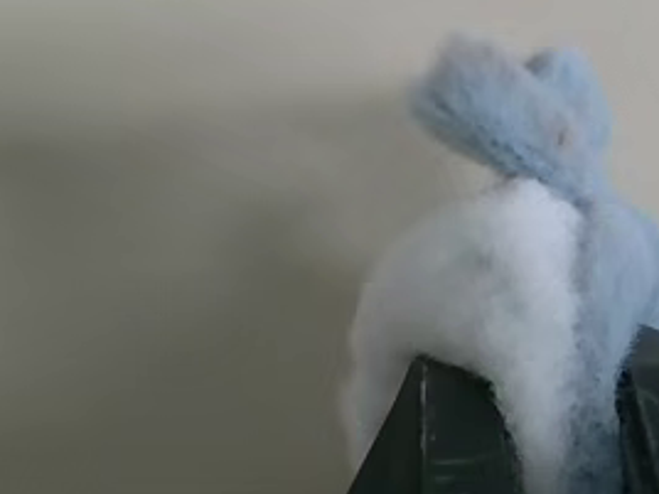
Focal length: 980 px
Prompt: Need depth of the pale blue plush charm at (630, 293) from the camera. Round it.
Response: Maybe 8 cm.

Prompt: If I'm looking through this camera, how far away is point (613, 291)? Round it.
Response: About 8 cm.

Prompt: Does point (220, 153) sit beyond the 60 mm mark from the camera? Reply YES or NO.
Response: YES

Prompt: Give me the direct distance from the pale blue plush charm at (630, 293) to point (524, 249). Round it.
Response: Looks like 1 cm.

